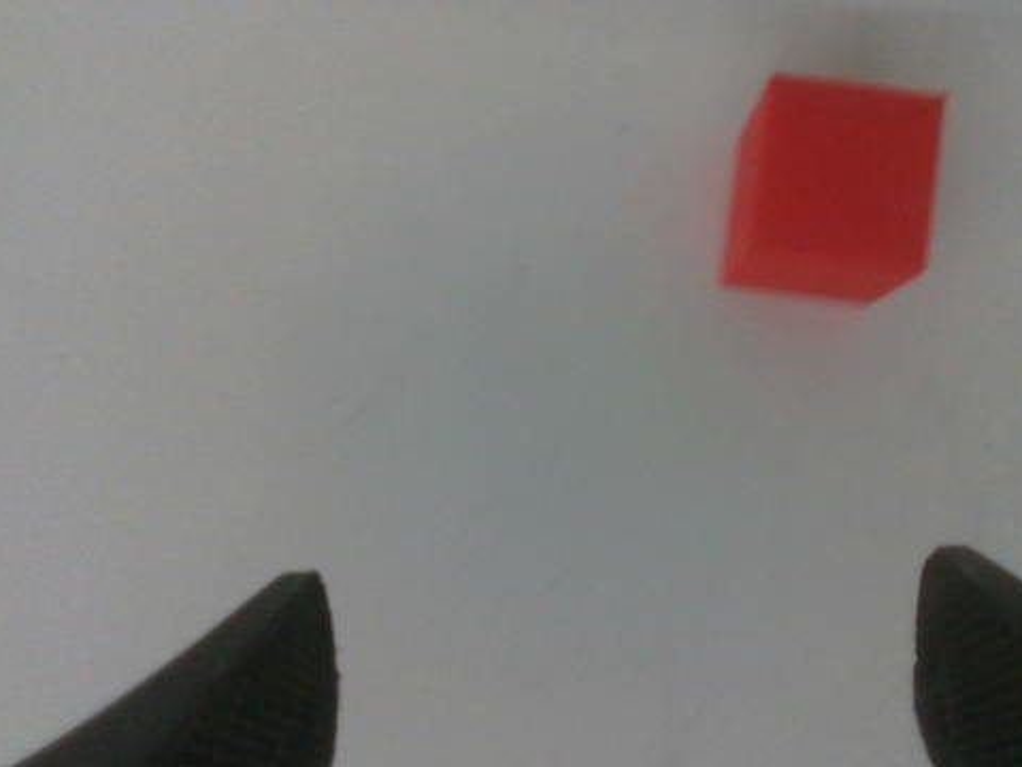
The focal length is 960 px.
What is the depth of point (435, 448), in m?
0.302
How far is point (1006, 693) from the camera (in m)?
0.096
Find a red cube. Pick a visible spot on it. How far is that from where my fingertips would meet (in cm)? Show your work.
Where the fingertips would meet: pixel (645, 620), depth ≈ 11.9 cm
Red cube: pixel (837, 188), depth ≈ 26.1 cm
Forward = object depth - fingertip depth = 26.1 - 11.9 = 14.2 cm
Right of the fingertips ≈ 5.6 cm
Down from the fingertips ≈ -8.3 cm
Distance = √(forward² + right² + down²) = √(14.2² + 5.6² + (-8.3)²) = 17.4 cm
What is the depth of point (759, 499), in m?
0.304
